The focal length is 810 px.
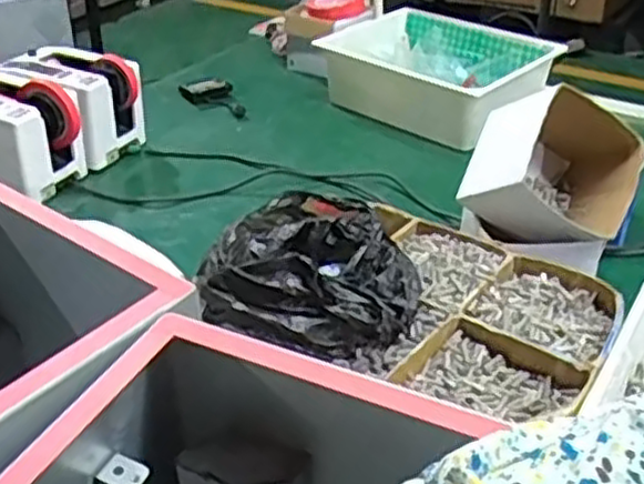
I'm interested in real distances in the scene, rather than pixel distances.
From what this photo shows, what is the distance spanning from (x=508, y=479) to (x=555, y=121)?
2.170 feet

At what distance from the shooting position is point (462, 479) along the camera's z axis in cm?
32.3

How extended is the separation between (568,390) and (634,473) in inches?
16.09

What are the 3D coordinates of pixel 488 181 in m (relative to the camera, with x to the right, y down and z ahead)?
(0.177, -0.065, 0.880)

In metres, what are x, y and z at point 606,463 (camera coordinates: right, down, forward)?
(0.113, 0.088, 0.331)

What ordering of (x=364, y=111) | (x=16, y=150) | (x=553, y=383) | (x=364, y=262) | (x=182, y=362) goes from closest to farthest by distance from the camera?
(x=182, y=362)
(x=553, y=383)
(x=364, y=262)
(x=16, y=150)
(x=364, y=111)

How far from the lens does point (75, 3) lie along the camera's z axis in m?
2.33

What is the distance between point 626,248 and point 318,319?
1.731 ft

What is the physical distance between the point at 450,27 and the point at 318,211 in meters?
0.71

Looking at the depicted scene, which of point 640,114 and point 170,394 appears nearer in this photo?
point 170,394

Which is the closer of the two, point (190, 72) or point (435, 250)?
point (435, 250)

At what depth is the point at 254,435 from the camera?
0.51 metres

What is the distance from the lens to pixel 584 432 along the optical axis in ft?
1.15

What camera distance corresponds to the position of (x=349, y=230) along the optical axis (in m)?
0.84

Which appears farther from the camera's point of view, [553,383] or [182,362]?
[553,383]

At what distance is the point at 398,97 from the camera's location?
1.33 meters

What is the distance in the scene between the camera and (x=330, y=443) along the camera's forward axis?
1.614 ft

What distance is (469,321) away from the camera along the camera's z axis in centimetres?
77.3

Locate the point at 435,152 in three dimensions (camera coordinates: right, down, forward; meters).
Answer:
(0.175, -0.138, 1.271)

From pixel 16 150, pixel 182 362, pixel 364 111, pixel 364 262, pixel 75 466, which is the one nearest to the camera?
pixel 75 466

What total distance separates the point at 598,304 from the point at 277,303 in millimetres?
327

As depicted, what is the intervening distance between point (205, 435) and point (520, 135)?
49.8cm

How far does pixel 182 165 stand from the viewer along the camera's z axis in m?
1.24
